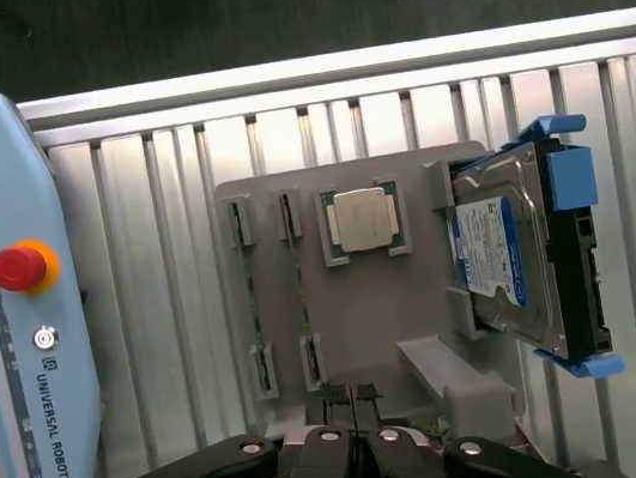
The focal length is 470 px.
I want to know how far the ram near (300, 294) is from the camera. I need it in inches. 13.9 inches
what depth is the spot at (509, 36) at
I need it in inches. 14.4 inches
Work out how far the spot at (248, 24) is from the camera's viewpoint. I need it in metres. 1.214 metres
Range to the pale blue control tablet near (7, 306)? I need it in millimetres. 322 millimetres
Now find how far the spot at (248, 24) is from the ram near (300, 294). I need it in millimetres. 1055 millimetres
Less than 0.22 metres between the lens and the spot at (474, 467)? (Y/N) Y
